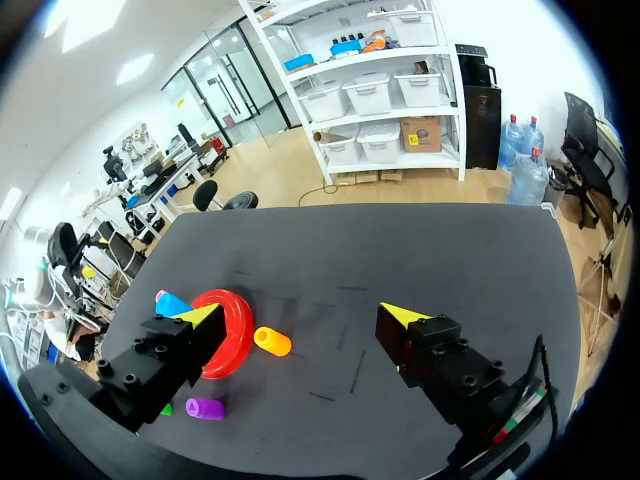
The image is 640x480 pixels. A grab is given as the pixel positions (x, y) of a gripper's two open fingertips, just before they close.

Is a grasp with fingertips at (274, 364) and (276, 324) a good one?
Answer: Yes

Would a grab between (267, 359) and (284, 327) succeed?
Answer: Yes

